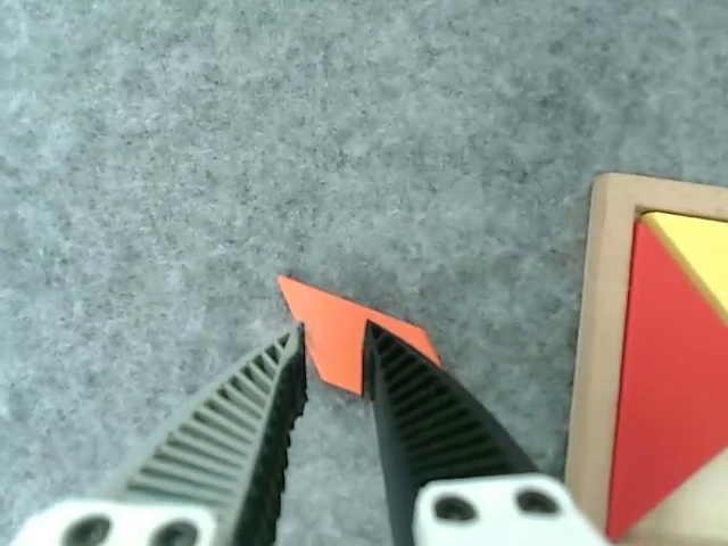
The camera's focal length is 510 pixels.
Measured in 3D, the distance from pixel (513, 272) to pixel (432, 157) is 0.04 m.
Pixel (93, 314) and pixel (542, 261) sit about 0.13 m from each other.
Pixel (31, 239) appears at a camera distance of 0.16 m.
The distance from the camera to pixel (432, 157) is 0.16 m.
